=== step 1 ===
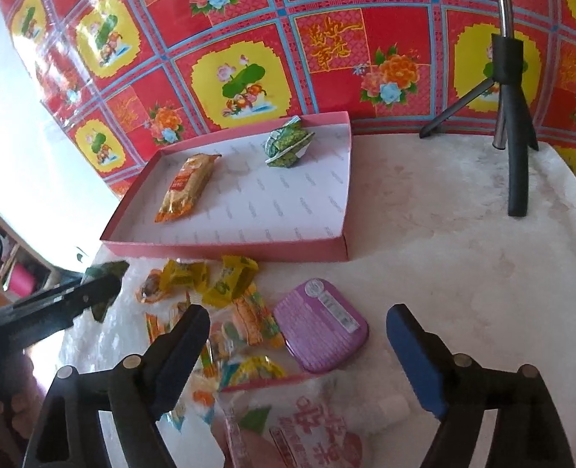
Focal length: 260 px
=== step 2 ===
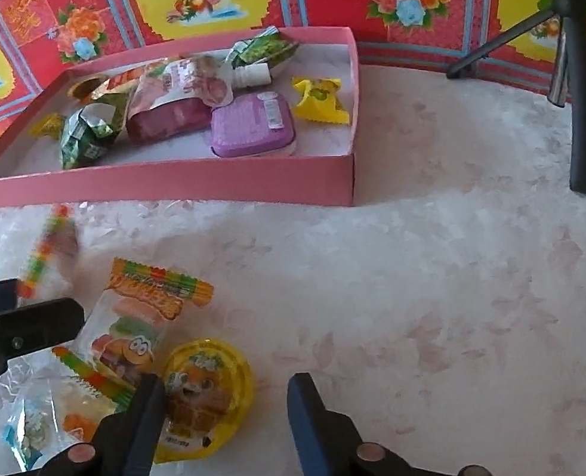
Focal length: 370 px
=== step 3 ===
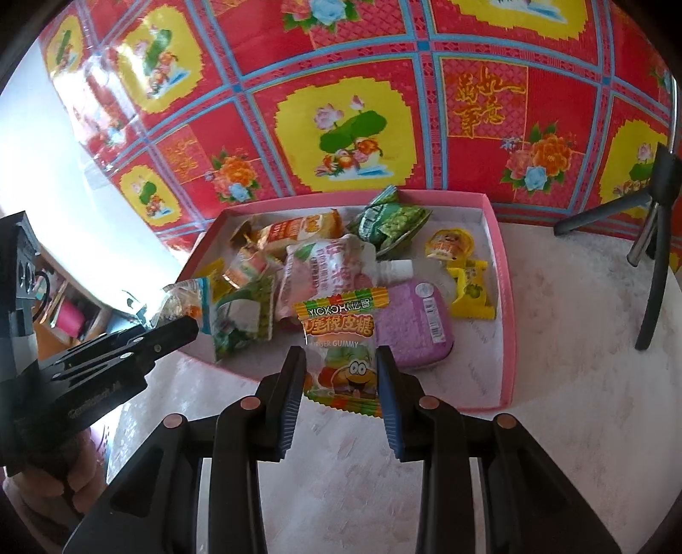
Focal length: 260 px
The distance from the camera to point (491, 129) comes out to 147 mm.
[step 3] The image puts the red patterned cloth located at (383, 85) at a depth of 144 mm.
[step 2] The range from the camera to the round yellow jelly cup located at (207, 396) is 107 mm.
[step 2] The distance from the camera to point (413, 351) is 132 mm.
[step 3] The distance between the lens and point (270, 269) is 209 mm.
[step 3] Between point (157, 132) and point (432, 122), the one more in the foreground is point (432, 122).
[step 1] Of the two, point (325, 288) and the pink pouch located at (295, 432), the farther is point (325, 288).
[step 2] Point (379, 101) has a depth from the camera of 240 mm.
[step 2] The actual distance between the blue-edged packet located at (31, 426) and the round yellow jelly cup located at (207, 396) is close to 75 mm.
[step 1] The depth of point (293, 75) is 241 mm.
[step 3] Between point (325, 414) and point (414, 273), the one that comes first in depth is point (325, 414).
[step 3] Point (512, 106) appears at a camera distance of 124 mm.
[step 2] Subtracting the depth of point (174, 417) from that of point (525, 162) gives 94 mm.
